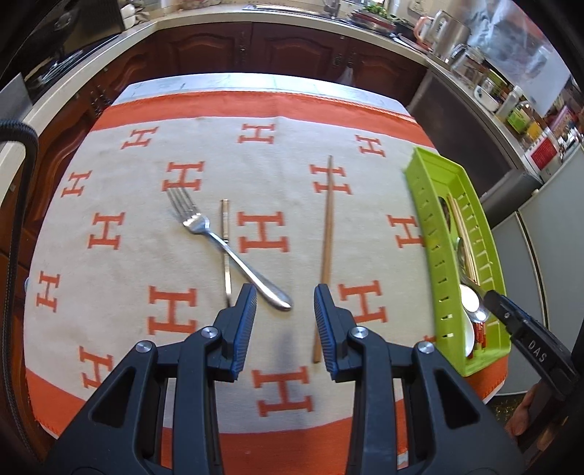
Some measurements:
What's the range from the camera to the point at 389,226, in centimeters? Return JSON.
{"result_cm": 24.7}
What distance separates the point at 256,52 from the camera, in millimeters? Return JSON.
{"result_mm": 632}
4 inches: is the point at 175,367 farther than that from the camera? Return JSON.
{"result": false}
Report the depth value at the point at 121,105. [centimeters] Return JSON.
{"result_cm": 29.4}
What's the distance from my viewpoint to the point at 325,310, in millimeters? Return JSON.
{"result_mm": 92}
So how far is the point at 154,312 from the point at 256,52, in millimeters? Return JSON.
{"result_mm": 865}
